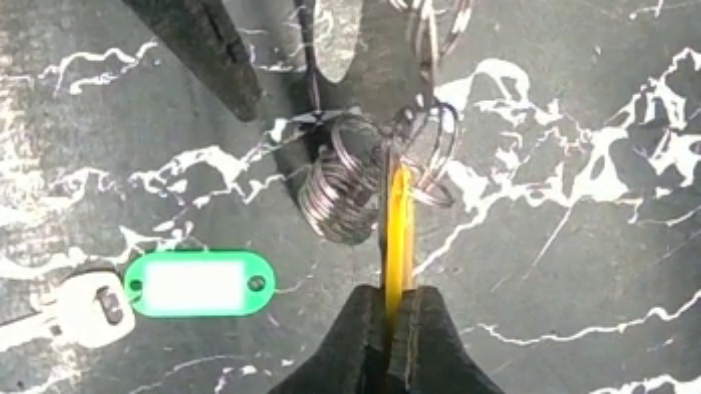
the green key near (187, 282) width (inches): 0.9
est. length of the green key near (187, 282) (inches): 1.9
